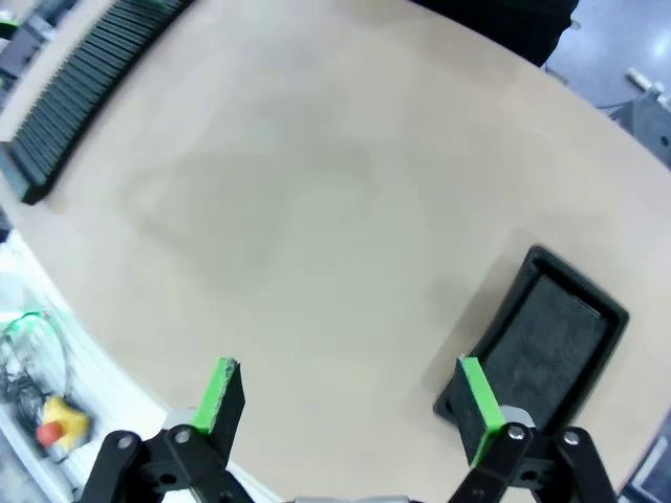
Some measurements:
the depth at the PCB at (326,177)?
No PCB in view
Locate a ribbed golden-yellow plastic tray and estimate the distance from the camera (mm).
Can't see any ribbed golden-yellow plastic tray
